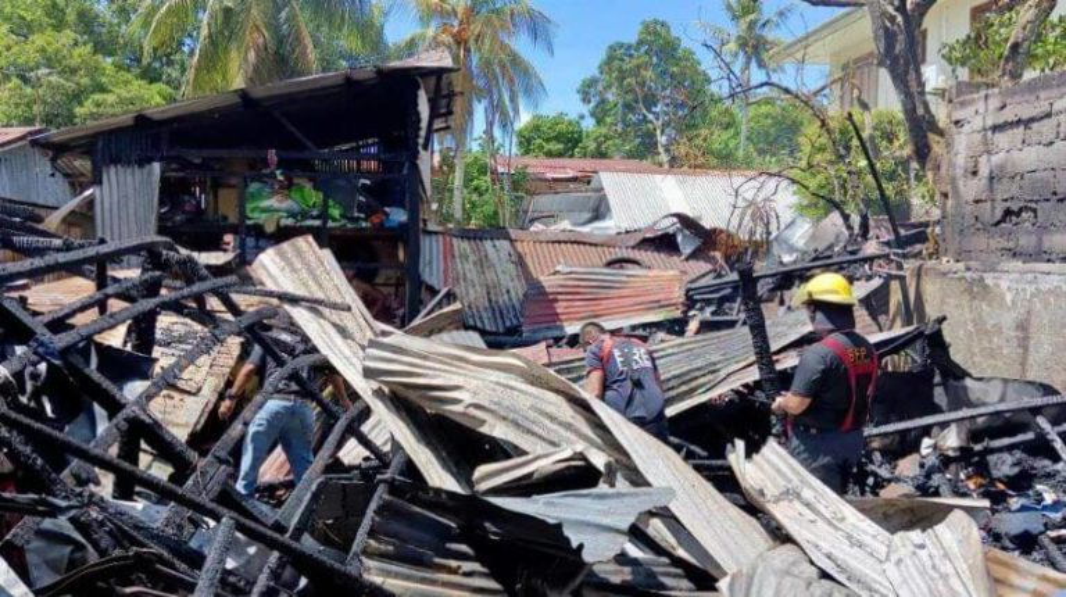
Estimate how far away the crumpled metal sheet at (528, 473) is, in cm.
323.0
